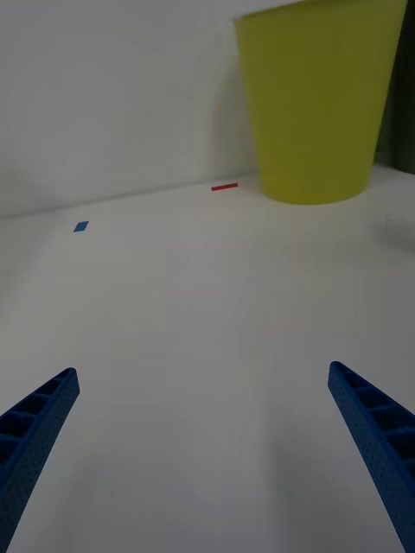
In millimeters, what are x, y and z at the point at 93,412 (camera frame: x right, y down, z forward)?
(-78, 94, 235)

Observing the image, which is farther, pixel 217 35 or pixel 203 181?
pixel 203 181

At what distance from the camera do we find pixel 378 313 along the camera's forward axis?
271 millimetres

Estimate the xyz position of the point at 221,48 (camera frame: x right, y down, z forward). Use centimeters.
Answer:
(2.3, -33.9, 49.7)

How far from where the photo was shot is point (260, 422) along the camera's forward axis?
0.685 feet

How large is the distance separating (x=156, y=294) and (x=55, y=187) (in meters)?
0.39

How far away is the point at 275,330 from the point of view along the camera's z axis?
0.899ft

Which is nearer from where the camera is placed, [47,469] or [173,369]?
[47,469]

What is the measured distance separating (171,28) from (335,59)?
257mm

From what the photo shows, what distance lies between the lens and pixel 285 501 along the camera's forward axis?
0.17 m

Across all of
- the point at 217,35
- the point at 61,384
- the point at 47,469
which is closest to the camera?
the point at 61,384

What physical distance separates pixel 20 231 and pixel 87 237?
15.6cm

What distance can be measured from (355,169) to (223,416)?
372 millimetres

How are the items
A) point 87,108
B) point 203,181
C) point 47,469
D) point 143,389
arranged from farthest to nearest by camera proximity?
point 203,181
point 87,108
point 143,389
point 47,469

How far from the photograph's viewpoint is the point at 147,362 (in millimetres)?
268

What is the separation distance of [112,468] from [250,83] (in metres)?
0.43

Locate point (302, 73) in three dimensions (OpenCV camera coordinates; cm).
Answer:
(10.5, -22.4, 36.8)

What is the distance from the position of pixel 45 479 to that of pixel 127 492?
0.05 meters

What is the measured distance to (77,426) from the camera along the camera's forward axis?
22.8cm

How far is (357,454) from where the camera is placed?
18.3cm

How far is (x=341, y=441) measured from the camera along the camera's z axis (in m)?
0.19

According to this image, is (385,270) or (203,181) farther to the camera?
(203,181)

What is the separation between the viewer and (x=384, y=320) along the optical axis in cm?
26.3
